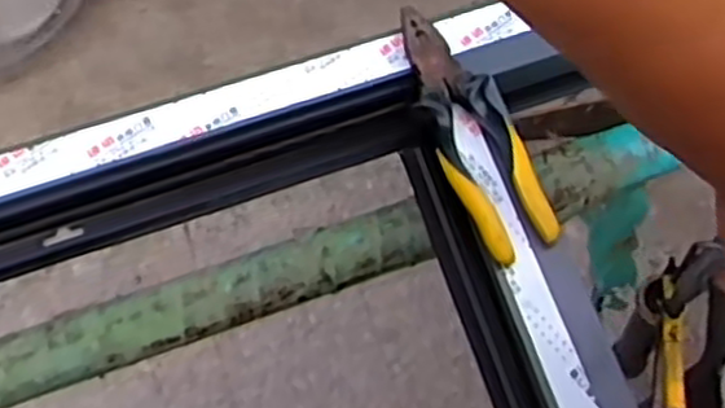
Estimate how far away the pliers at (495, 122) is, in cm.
60.9
